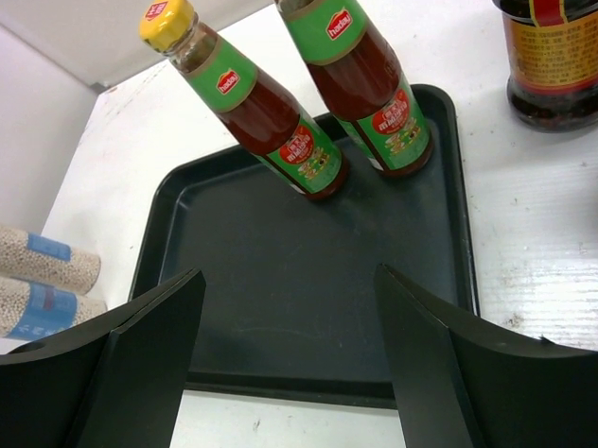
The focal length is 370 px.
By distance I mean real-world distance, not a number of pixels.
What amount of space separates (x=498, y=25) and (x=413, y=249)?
0.671 feet

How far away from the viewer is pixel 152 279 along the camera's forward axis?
414mm

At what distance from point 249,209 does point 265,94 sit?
0.16 m

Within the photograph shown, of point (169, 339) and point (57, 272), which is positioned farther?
point (57, 272)

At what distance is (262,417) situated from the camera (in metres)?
0.28

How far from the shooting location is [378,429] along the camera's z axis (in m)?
0.24

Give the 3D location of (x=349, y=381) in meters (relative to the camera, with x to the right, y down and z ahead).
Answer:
(0.035, 0.110, 0.257)

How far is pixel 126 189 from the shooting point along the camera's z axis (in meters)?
0.54

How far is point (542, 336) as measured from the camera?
8.22 inches

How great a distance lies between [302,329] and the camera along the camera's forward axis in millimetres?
294

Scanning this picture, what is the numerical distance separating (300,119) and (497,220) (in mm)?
152

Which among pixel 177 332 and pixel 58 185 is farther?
pixel 58 185

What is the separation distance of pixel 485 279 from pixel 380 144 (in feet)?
0.37

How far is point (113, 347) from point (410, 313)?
0.245 ft

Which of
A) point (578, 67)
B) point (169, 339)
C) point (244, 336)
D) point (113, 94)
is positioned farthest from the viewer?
point (113, 94)

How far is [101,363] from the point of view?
2.96 inches

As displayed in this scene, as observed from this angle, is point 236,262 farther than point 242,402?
Yes

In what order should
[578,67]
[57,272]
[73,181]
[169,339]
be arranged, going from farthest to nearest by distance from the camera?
1. [73,181]
2. [57,272]
3. [578,67]
4. [169,339]

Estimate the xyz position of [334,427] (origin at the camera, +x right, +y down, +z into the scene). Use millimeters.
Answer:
(24, 140, 252)

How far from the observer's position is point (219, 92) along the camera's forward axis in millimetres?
229

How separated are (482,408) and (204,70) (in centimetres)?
21.6

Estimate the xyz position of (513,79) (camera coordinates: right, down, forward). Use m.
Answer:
(0.138, -0.093, 0.237)

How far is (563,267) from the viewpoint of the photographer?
217mm
